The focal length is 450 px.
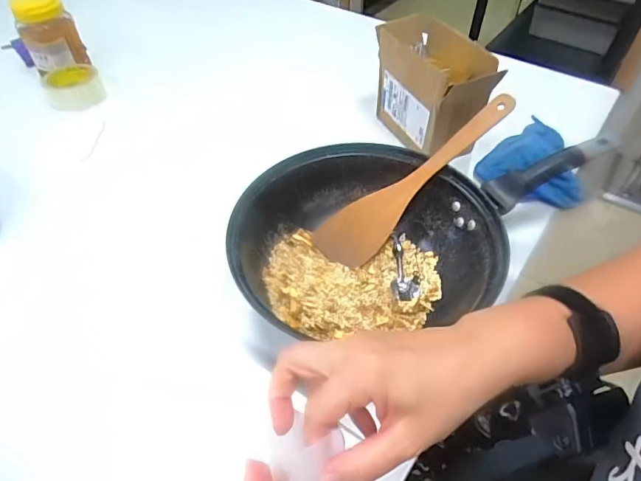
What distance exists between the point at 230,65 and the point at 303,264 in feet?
4.130

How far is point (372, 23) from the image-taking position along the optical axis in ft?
4.081

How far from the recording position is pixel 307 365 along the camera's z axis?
0.268 m

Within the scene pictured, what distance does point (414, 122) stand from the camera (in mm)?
737

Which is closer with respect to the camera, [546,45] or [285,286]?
[285,286]

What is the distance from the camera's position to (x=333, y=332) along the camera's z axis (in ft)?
1.649

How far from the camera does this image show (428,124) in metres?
0.703

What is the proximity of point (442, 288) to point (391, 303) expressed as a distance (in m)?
0.069

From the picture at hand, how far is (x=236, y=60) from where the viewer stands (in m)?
1.592

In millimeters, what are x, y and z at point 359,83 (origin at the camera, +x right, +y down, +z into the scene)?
(137, -548, 1582)

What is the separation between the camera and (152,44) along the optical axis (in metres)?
1.581

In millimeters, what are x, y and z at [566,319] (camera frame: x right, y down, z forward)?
(157, 50, 290)

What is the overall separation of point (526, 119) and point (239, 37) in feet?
3.049

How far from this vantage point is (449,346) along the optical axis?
262 millimetres

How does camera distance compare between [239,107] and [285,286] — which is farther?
[239,107]

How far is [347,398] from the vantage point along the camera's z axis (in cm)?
24.5

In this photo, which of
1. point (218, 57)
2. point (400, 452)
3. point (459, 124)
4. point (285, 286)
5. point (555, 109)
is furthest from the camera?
point (218, 57)

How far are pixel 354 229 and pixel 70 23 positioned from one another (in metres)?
0.793

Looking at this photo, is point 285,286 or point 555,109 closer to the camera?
point 285,286

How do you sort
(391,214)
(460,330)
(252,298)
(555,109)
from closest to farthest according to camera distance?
1. (460,330)
2. (252,298)
3. (391,214)
4. (555,109)

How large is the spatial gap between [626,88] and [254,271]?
4.819 feet

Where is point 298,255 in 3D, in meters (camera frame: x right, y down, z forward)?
(-0.029, 0.020, 0.603)

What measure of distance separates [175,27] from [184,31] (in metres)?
0.030
